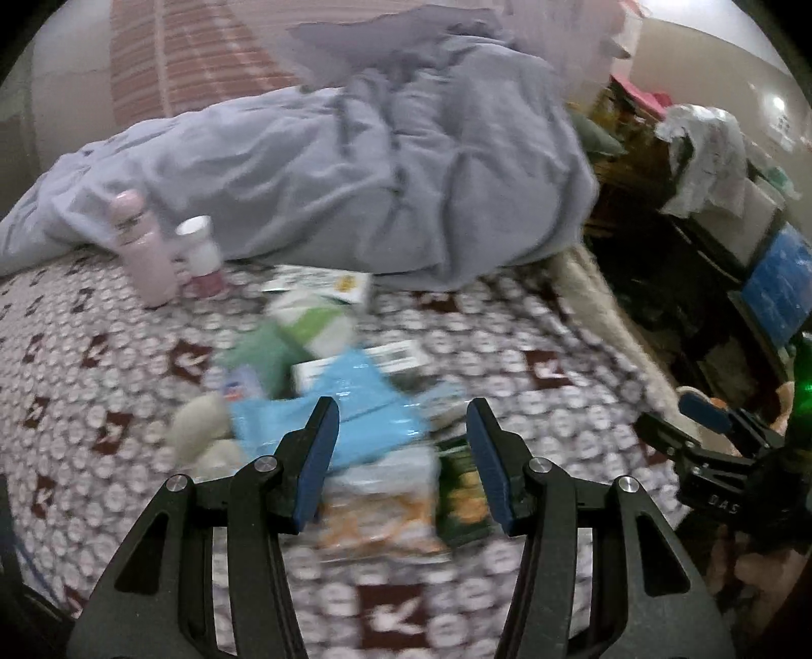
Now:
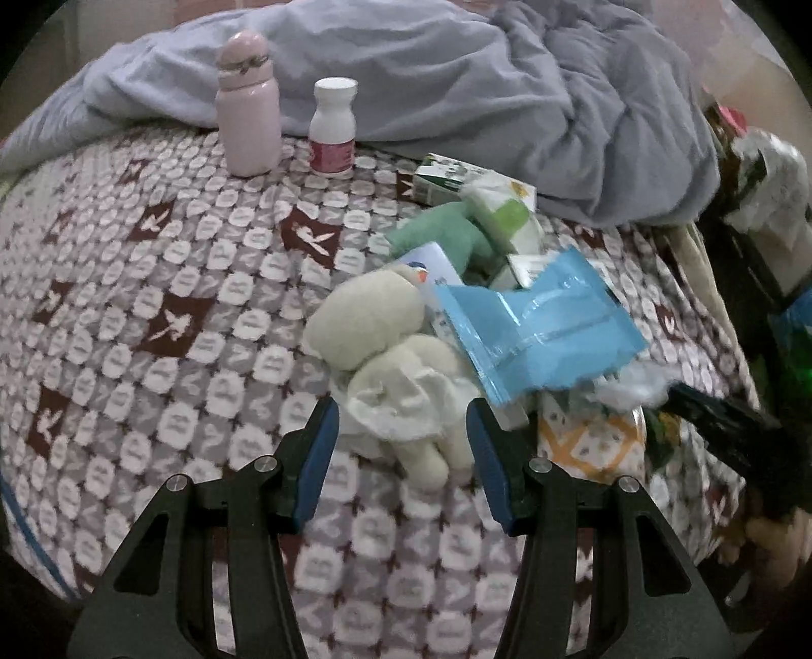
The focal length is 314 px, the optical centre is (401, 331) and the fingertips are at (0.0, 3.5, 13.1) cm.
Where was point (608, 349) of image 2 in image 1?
[371, 437]
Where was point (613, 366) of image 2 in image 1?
[374, 453]
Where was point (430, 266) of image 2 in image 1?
[246, 383]
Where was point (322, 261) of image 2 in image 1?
[195, 380]
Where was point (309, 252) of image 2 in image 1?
[185, 376]
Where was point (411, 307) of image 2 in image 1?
[221, 419]
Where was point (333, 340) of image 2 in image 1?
[179, 444]
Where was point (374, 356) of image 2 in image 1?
[200, 454]
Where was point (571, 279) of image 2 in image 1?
[336, 382]
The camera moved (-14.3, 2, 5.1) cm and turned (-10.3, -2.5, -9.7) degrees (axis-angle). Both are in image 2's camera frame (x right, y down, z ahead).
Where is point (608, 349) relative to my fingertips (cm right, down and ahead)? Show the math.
Match in image 1: (371, 437)
Lens distortion: too large to triangulate
Depth: about 15.4 cm
Right of the camera: about 12.1 cm
Down from the camera: about 1.1 cm
Offset = (right, down, depth) - fingertips = (12.1, 1.1, 15.4) - (0.0, 3.5, 13.1) = (12.1, -2.4, 2.3) cm
Between the fingers? no
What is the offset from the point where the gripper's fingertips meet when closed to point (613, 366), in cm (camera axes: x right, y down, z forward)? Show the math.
Match in image 1: (374, 453)
Lens distortion: too large to triangulate
Depth: about 15.0 cm
Right of the camera: about 12.2 cm
Down from the camera: about 2.1 cm
Offset = (right, down, depth) - fingertips = (12.2, 2.1, 15.0) - (0.0, 3.5, 13.1) = (12.2, -1.4, 1.9) cm
Between the fingers? no
